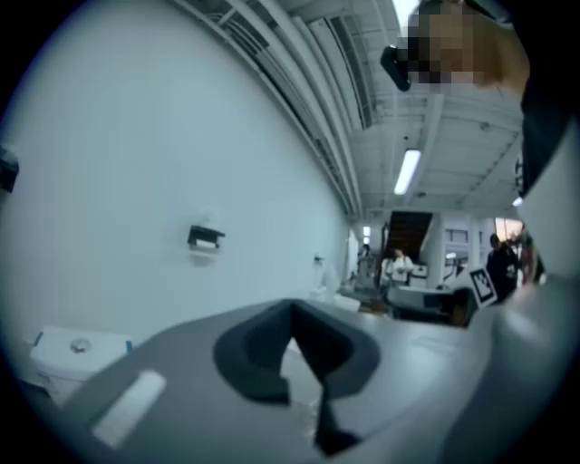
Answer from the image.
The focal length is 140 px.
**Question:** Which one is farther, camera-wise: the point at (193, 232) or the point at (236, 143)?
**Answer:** point at (236, 143)

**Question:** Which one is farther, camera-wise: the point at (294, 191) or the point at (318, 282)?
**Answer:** point at (318, 282)

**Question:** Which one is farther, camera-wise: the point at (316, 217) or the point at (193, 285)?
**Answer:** point at (316, 217)

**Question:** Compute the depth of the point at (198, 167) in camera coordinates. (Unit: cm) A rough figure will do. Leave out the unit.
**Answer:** 63

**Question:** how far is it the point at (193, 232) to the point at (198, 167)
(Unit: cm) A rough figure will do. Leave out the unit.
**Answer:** 36

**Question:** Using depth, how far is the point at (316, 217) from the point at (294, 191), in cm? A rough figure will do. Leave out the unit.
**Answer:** 71

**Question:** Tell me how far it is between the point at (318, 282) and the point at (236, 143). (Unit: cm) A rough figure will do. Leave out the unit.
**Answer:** 236

